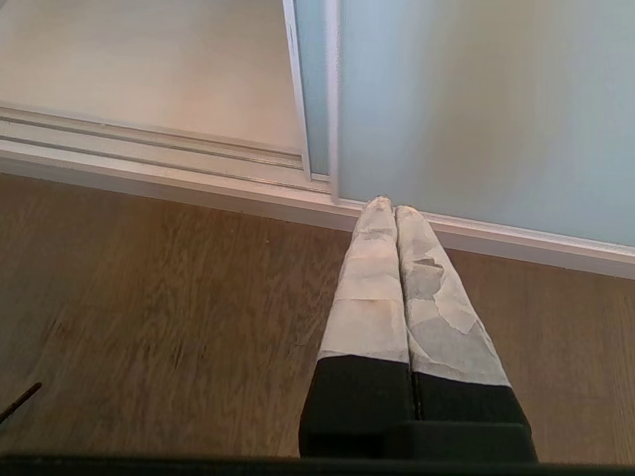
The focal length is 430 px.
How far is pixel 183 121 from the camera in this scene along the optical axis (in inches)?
32.16

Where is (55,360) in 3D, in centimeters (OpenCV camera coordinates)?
(-41.5, 19.6, 71.2)

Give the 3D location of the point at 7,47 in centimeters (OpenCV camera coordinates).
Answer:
(-62.2, -38.4, 91.2)

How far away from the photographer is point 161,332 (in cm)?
72.3

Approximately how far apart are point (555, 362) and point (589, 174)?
32.1 centimetres

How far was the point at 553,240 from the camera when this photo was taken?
676 mm

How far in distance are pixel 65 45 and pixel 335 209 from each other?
663mm

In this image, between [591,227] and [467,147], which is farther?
[591,227]

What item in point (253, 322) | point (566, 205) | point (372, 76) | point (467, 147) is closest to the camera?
point (372, 76)

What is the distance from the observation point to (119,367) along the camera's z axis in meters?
0.703

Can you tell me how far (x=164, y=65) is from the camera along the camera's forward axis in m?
0.878

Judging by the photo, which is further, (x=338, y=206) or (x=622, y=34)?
(x=338, y=206)

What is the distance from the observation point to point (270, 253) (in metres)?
0.774

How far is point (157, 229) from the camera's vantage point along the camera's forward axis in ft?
2.640

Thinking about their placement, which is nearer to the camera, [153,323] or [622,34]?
[622,34]

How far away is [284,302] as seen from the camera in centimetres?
73.5

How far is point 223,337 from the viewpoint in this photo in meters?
0.715

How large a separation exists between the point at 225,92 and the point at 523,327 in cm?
69.5

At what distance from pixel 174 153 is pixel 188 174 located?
2.02 inches

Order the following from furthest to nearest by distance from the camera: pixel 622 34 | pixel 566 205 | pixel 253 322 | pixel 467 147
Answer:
pixel 253 322 > pixel 566 205 > pixel 467 147 > pixel 622 34

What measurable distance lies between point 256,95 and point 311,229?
0.283m

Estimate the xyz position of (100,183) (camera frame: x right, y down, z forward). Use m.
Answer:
(-0.403, -0.102, 0.833)

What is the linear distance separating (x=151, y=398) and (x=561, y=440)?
2.082 ft
